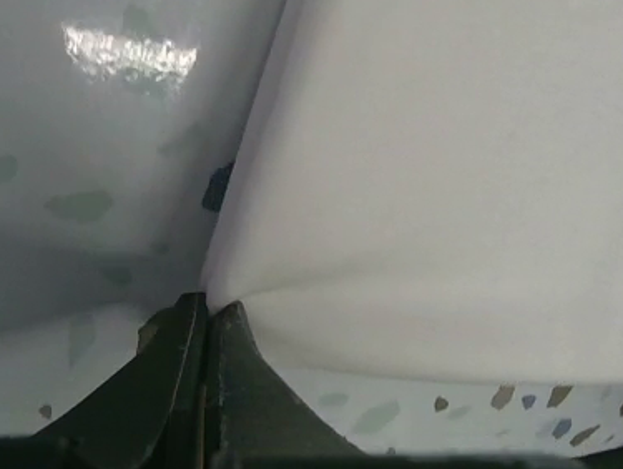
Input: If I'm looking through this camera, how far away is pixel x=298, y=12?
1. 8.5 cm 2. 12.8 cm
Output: 2. 12.8 cm
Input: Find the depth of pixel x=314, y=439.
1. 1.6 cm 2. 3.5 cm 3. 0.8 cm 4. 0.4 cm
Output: 2. 3.5 cm
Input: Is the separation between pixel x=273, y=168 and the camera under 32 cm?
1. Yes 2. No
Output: 1. Yes
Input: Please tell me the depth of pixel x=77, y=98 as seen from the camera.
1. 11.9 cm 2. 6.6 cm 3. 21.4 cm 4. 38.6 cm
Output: 1. 11.9 cm
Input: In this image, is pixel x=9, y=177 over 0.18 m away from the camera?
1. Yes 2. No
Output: 2. No
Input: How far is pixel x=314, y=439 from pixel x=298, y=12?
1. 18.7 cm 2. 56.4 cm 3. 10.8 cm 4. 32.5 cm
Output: 3. 10.8 cm
